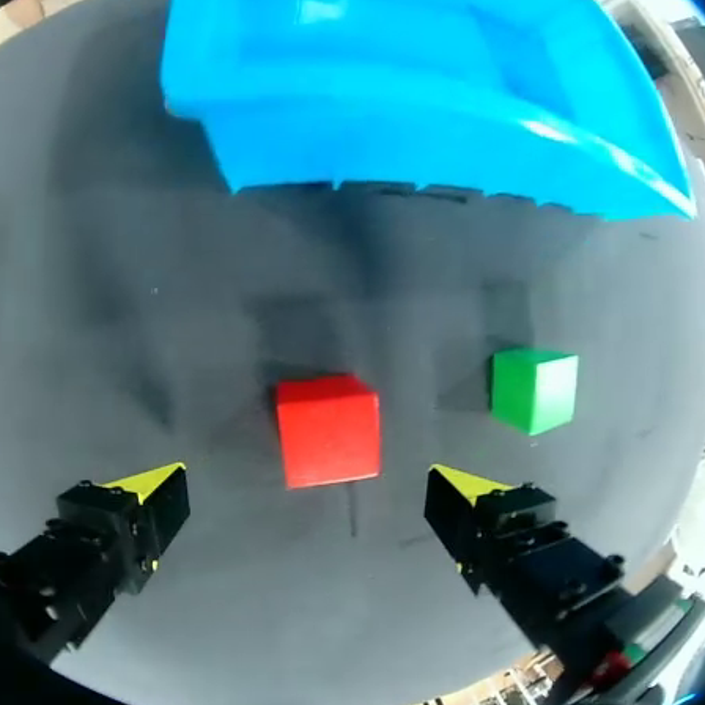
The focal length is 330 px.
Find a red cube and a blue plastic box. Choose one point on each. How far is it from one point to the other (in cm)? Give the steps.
Red cube: pixel (328, 416), depth ≈ 9.6 cm
Blue plastic box: pixel (299, 65), depth ≈ 4.1 cm
Difference in the image plane ≈ 6.8 cm
Depth difference = 9.6 - 4.1 = 5.5 cm
Distance = √(difference in the image plane² + depth difference²) = √(6.8² + 5.5²) = 8.7 cm
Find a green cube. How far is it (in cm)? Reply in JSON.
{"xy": [534, 384], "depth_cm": 10.4}
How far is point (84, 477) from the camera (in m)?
0.114
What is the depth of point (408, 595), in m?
0.145
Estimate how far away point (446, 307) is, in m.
0.124
